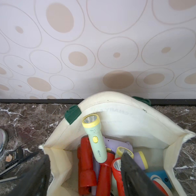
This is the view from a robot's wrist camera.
For the fingers to point straight at the red flashlights at column 86, row 163, how much horizontal and vertical travel is needed (cm)?
Roughly 0.4 cm right and 20.9 cm down.
how far is the red flashlights at column 86, row 163 in front of gripper along the direction its pointing
Use cm.
About 14.0 cm.
